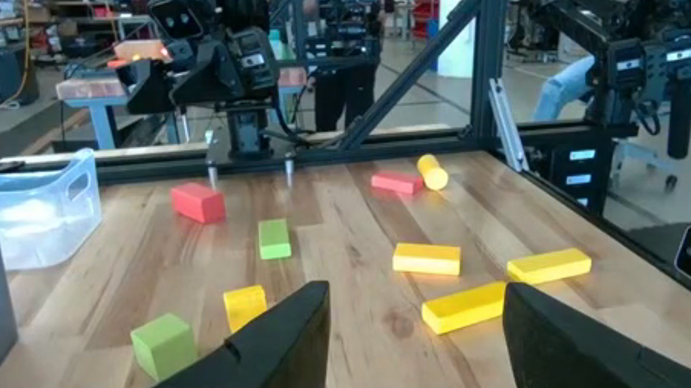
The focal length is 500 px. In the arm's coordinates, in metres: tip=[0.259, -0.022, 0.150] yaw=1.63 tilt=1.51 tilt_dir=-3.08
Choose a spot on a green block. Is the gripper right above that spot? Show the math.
Green block: pixel (164, 345)
Where the gripper would land: below the picture
Offset right in the picture ≈ -0.161 m
Offset up in the picture ≈ 0.178 m
Picture right, in the arm's axes = (cos(yaw), sin(yaw)) = (cos(1.63), sin(1.63)) = (-0.059, 0.998)
Picture up, in the arm's axes = (-sin(yaw), cos(yaw)) = (-0.998, -0.059)
Move = offset right × picture right + offset up × picture up = -0.161 × (-0.059, 0.998) + 0.178 × (-0.998, -0.059) = (-0.168, -0.171) m
Goal = tip + move = (0.259, -0.022) + (-0.168, -0.171) = (0.091, -0.193) m
Length of the move = √((-0.168)² + (-0.171)²) = 0.240 m
Lined up (within 0.02 m)? 0.240 ≥ 0.02, so no
